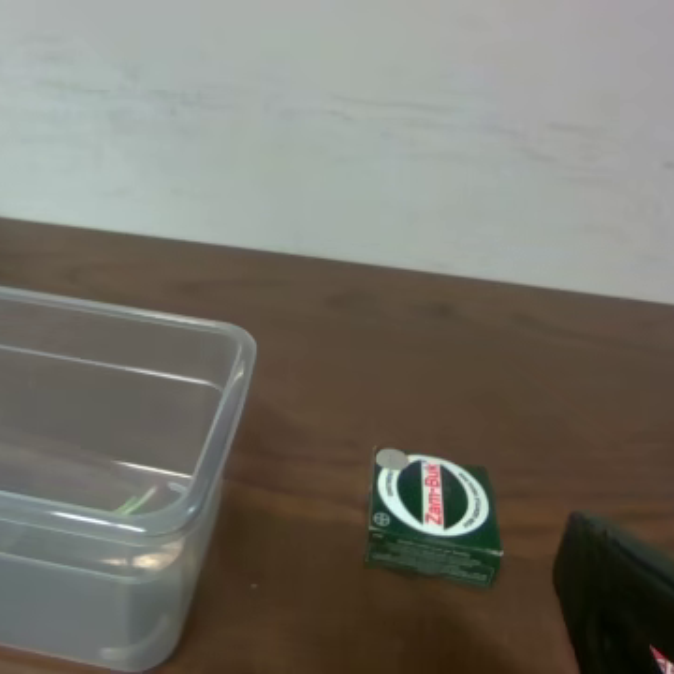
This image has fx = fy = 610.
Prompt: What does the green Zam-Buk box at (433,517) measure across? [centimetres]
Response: 6.0 centimetres.

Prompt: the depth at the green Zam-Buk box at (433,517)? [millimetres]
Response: 295 millimetres.

